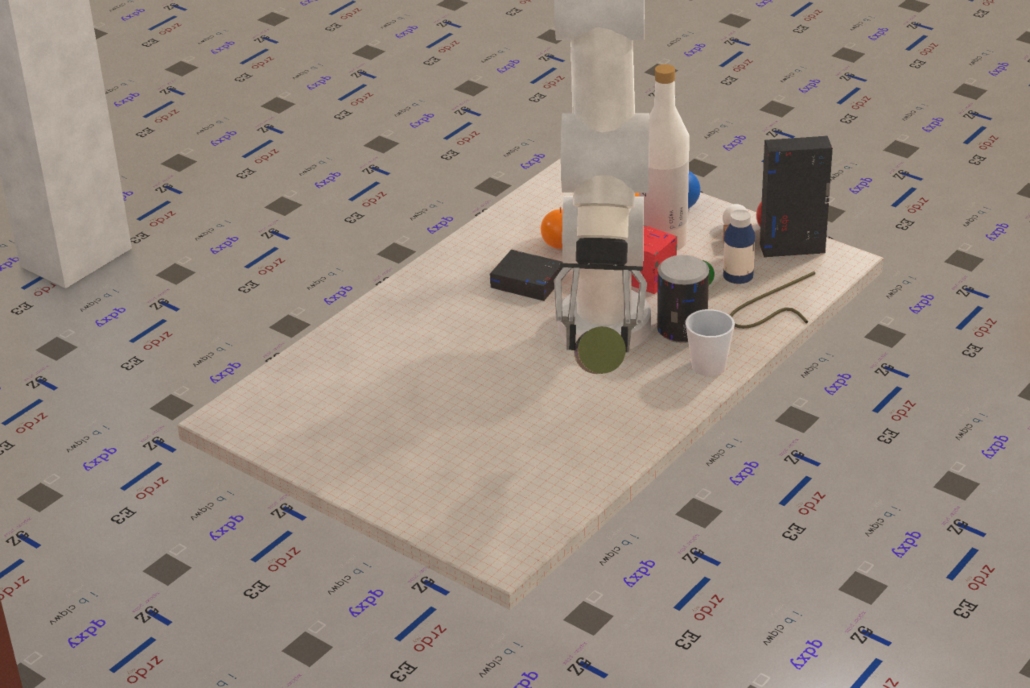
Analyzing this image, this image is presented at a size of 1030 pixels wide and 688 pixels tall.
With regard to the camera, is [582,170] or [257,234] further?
[257,234]

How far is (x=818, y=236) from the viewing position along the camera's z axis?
10.057 feet

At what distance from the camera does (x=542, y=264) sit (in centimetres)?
303.5

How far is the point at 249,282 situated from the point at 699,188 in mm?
1503

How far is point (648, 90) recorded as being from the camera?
5.04m

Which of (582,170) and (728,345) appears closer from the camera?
(582,170)

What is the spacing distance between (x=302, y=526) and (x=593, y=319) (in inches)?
41.04

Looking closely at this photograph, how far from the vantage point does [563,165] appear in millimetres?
2570

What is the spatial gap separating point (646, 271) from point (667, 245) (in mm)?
51

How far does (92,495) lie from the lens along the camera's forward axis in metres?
3.81

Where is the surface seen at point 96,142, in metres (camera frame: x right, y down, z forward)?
(-0.908, -0.437, 4.309)

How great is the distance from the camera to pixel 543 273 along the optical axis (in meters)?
3.02

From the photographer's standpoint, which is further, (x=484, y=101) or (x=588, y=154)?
(x=484, y=101)

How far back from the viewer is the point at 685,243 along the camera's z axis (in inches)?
122.67

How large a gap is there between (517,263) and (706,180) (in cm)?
171.7

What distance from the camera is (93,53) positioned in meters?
4.21

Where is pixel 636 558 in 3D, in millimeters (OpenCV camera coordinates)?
(220, 389, 3611)
